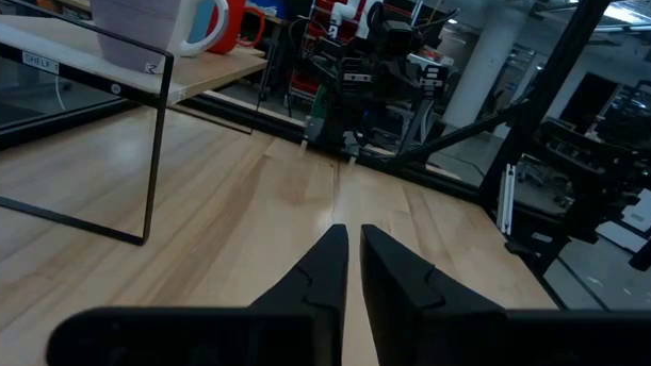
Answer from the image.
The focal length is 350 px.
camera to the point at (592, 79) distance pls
3.873 metres
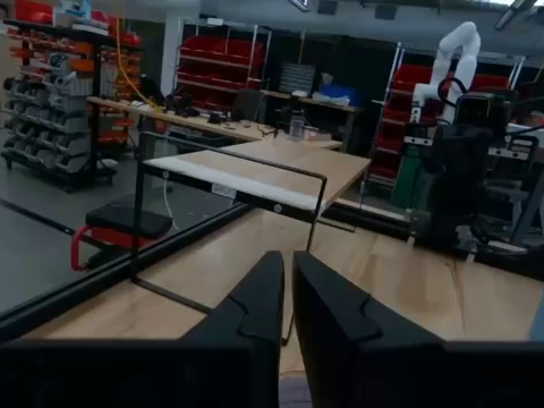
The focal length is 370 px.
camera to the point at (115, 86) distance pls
2.901 metres
